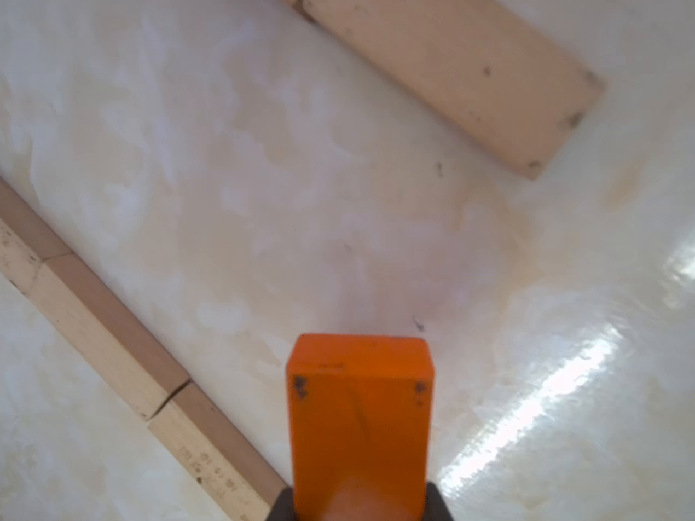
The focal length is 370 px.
Pushing it away from the image centre, which direction does the plain wood block at (70, 295) go: left or right?
Answer: Left
A rope from the camera is just long enough to reach the orange block at (359, 380). Would it reach the plain wood block at (70, 295) too?
Answer: No
If a flash went off at the camera, which object would its light reach first, the plain wood block at (70, 295) or the orange block at (359, 380)?
Answer: The orange block
If a spotlight sweeping sideways lit the orange block at (359, 380) first and then the plain wood block at (70, 295), which way was it moving, left or right?
Answer: Left
